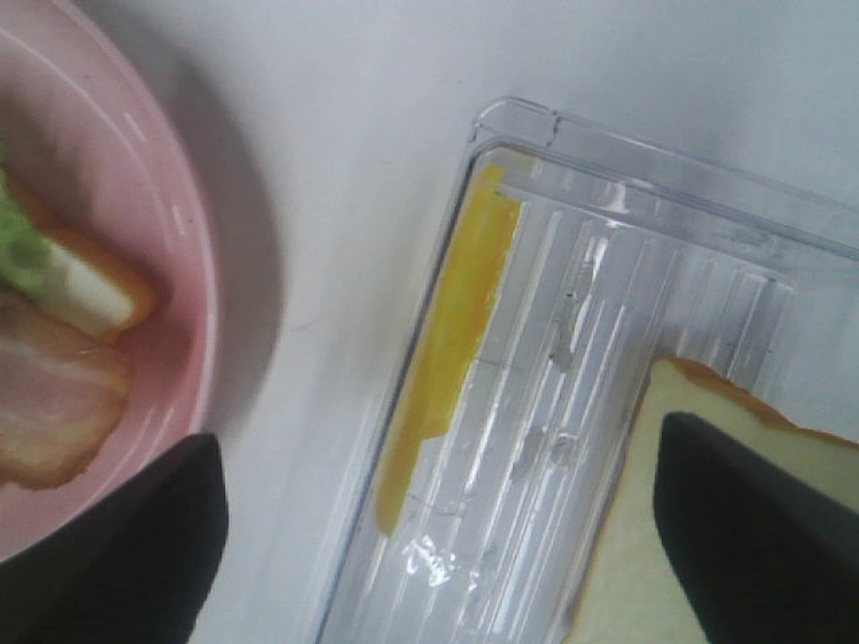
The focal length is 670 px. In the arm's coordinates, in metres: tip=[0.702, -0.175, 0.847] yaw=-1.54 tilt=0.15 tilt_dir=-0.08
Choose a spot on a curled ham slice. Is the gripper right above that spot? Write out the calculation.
Curled ham slice: pixel (63, 381)
Spot straight below the gripper: (417, 326)
Offset right in the image: about -0.094 m
Offset up in the image: about -0.004 m
Image right, in the arm's axes = (cos(yaw), sin(yaw)) = (cos(-1.54), sin(-1.54)) = (0.031, -1.000)
Image up, in the arm's axes = (-sin(yaw), cos(yaw)) = (1.000, 0.031)
Move = offset right * image right + offset up * image up = -0.094 * (0.031, -1.000) + (-0.004) * (1.000, 0.031) = (-0.007, 0.094) m
Goal = tip + move = (0.702, -0.175) + (-0.007, 0.094) = (0.695, -0.081) m
Length of the move = sqrt((-0.007)^2 + 0.094^2) = 0.094 m
Lined up (within 0.02 m)? 0.094 >= 0.02, so no
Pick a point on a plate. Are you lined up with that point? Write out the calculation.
Plate: pixel (87, 137)
Spot straight below the gripper: (417, 326)
Offset right in the image: about -0.097 m
Offset up in the image: about 0.059 m
Image right, in the arm's axes = (cos(yaw), sin(yaw)) = (cos(-1.54), sin(-1.54)) = (0.031, -1.000)
Image up, in the arm's axes = (-sin(yaw), cos(yaw)) = (1.000, 0.031)
Move = offset right * image right + offset up * image up = -0.097 * (0.031, -1.000) + 0.059 * (1.000, 0.031) = (0.056, 0.099) m
Goal = tip + move = (0.702, -0.175) + (0.056, 0.099) = (0.758, -0.076) m
Length of the move = sqrt(0.056^2 + 0.099^2) = 0.114 m
Lined up (within 0.02 m)? 0.114 >= 0.02, so no
